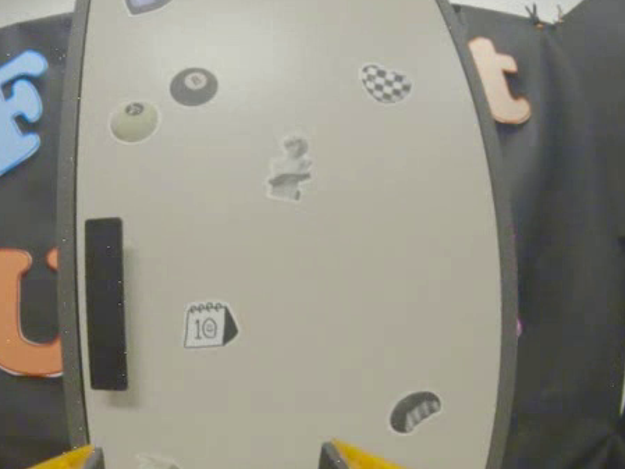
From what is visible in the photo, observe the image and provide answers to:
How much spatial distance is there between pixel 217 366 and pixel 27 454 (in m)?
0.738

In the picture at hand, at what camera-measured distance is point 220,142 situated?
37.0 cm

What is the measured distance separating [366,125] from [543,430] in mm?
924

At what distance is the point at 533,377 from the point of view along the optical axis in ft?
2.865

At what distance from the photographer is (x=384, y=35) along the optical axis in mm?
412

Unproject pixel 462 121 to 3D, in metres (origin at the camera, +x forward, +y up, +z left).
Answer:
(0.400, 0.123, -0.149)

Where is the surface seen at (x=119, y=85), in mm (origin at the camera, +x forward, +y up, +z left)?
(371, 165, 171)

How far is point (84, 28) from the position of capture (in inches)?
15.02

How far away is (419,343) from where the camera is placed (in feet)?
1.168

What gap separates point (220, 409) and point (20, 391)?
0.667 metres

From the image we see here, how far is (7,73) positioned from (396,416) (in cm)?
113.3

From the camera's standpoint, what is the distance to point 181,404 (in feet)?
1.073

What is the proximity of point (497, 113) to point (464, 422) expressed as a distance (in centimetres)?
86.2

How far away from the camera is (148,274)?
13.47 inches

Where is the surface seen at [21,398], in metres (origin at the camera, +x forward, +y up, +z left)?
(0.709, -0.382, 0.574)

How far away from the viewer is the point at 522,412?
2.821 feet

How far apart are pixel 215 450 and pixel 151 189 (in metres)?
0.257

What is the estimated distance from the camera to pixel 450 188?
384 millimetres
